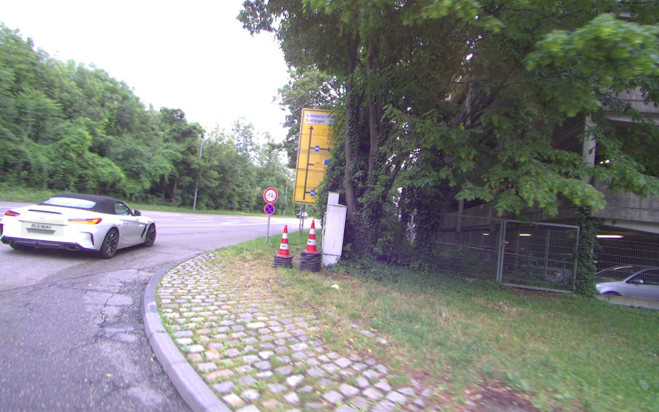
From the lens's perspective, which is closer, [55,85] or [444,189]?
[444,189]

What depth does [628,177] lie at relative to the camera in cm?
502

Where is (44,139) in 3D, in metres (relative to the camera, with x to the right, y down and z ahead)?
(-21.07, -5.37, 24.92)

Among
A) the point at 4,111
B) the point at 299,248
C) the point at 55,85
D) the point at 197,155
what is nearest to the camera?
the point at 299,248

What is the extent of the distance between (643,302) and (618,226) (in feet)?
6.50

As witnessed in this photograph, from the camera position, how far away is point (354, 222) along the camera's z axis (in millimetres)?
9640

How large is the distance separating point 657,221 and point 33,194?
30.2 metres

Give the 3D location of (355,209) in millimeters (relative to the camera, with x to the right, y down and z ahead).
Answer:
(694, -161, 9558)

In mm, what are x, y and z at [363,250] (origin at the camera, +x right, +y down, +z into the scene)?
(907, 937, 9504)

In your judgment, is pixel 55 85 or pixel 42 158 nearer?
pixel 42 158

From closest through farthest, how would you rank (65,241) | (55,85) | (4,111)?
(65,241), (4,111), (55,85)

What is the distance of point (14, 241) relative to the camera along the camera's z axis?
6.16m

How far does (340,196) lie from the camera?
11051 mm

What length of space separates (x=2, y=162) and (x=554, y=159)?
2795cm

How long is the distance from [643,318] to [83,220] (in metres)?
11.9

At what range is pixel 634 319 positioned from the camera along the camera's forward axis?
6.91 metres

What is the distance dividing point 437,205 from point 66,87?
34.1 metres

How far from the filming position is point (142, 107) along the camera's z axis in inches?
1471

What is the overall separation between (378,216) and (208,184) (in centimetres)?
3702

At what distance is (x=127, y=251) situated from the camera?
8.87 meters

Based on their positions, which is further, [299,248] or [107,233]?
[299,248]

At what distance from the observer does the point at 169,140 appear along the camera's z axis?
116 ft

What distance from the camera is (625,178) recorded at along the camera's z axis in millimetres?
5044
